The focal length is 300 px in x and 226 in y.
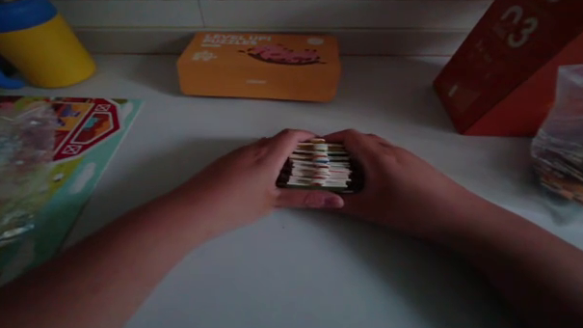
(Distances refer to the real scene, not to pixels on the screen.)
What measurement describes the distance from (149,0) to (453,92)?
0.46m

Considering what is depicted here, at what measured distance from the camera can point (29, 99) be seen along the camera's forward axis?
1.280ft

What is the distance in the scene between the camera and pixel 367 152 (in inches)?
11.05

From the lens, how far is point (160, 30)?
0.43 m

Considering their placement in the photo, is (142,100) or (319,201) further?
(142,100)

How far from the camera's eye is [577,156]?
0.32 meters

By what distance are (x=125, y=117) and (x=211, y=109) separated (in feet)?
0.39

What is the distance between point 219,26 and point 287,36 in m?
0.12

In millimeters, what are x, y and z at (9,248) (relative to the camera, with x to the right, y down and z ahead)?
(-268, 105, 286)

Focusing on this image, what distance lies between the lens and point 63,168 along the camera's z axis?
0.33 meters

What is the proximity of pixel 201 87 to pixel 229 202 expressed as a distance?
9.38 inches

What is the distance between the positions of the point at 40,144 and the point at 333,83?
381 millimetres

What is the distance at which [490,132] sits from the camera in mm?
371

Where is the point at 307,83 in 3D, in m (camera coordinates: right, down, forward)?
(0.022, -0.143, 0.388)

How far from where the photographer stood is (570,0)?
9.06 inches

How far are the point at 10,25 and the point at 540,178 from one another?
0.65 metres

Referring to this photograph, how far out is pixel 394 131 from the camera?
404 millimetres

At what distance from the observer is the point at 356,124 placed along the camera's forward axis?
40.9cm

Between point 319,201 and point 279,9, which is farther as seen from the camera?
point 279,9

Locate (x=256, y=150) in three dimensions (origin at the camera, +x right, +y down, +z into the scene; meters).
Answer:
(-0.032, -0.016, 0.271)
